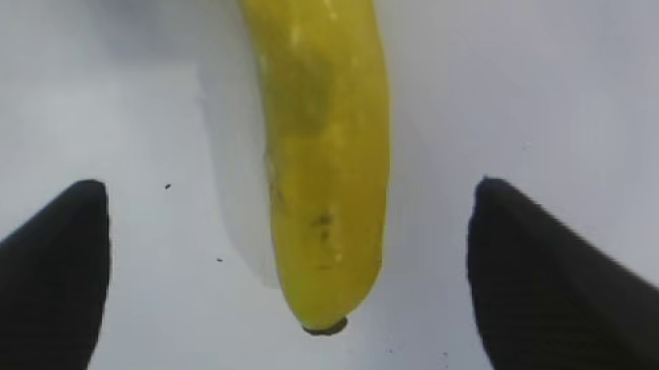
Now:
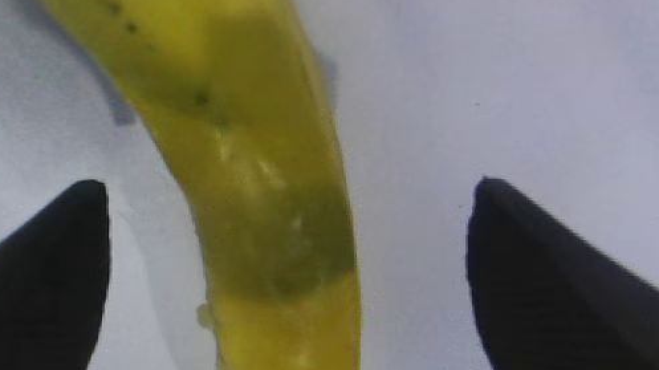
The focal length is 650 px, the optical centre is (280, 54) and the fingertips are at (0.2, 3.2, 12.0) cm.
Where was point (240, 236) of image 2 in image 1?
[302, 86]
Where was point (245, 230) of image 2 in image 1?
[307, 79]
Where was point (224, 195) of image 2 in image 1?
[291, 46]
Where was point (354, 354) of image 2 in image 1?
[383, 199]
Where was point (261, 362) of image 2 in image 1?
[311, 195]
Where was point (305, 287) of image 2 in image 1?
[349, 127]
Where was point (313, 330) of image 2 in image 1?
[354, 166]
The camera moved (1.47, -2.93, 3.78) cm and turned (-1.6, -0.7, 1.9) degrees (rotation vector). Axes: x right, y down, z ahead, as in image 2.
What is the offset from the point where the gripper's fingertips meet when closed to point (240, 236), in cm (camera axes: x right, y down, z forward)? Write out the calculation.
In image 1: (302, 86)
Lens distortion: small
With the camera's turn undone = (302, 86) rotated by (1.6, 0.7, -1.9) degrees = (311, 67)
Disparity in y = 67 - 236 = -169 px
Pixels from centre = 67 - 54 = 13 px
Depth = (focal length * move down - pixels from centre * move ahead) / disparity = (650 * (-2.93) - 13 * 3.78) / (-169) = (-1904.5 - 49.14) / (-169) = -1953.64 / (-169) = 11.6 cm
Right of the camera = (x - centre x) * depth / focal length = (240 - 280) * 11.6 / 650 = -0.7 cm
Down from the camera = (y - centre y) * depth / focal length = (236 - 54) * 11.6 / 650 = 3.2 cm
Offset = (right, down, depth) - fingertips = (-0.7, 3.2, 11.6) - (0.2, 3.2, 12.0) = (-0.9, 0.0, -0.4) cm
Is that point where the fingertips would close? yes
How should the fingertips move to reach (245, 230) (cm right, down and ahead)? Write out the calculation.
In image 1: (307, 79)
Lens distortion: small
With the camera's turn undone = (307, 79) rotated by (1.6, 0.7, -1.9) degrees = (315, 60)
Disparity in y = 60 - 230 = -170 px
Pixels from centre = 60 - 54 = 6 px
Depth = (focal length * move down - pixels from centre * move ahead) / disparity = (650 * (-2.93) - 6 * 3.78) / (-170) = (-1904.5 - 22.68) / (-170) = -1927.18 / (-170) = 11.3 cm
Right of the camera = (x - centre x) * depth / focal length = (245 - 280) * 11.3 / 650 = -0.6 cm
Down from the camera = (y - centre y) * depth / focal length = (230 - 54) * 11.3 / 650 = 3.1 cm
Offset = (right, down, depth) - fingertips = (-0.6, 3.1, 11.3) - (0.2, 3.2, 12.0) = (-0.8, -0.1, -0.7) cm
Is that point where the fingertips would close? yes
